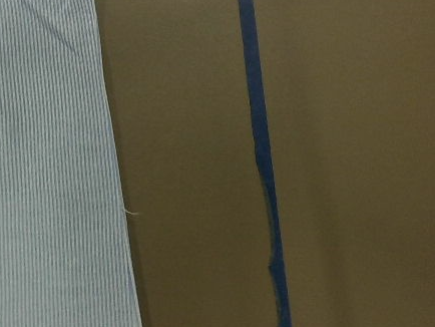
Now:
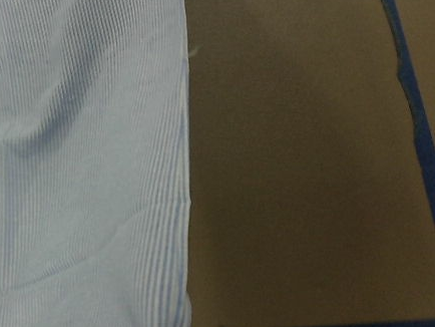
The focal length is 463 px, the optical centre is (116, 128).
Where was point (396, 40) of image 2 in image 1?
[272, 230]
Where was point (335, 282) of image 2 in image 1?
out of view
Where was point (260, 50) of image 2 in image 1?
[142, 222]
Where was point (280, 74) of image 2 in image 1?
[158, 251]
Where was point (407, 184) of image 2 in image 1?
out of view
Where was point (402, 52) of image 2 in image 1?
[276, 243]
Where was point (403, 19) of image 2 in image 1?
[280, 208]
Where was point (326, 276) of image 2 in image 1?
out of view
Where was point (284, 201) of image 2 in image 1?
out of view
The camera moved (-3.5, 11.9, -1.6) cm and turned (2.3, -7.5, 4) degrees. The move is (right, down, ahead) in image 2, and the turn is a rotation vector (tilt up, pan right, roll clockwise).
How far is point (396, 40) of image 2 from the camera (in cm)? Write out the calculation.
In image 1: (272, 230)
Lens distortion: small
Without the rotation = (272, 230) rotated by (-2.3, 7.5, -4) degrees = (353, 242)
Shift in y = 242 - 40 = 202 px
Pixels from centre = 242 - 128 = 114 px
Depth = (focal length · move down - pixels from centre · move ahead) / shift = (463 · 11.9 - 114 · (-1.6)) / 202 = (5509.7 - (-182.4)) / 202 = 5692.1 / 202 = 28.2 cm
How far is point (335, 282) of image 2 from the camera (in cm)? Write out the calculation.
In image 1: out of view, so can't triangulate
Estimated depth ≈ 26.2 cm
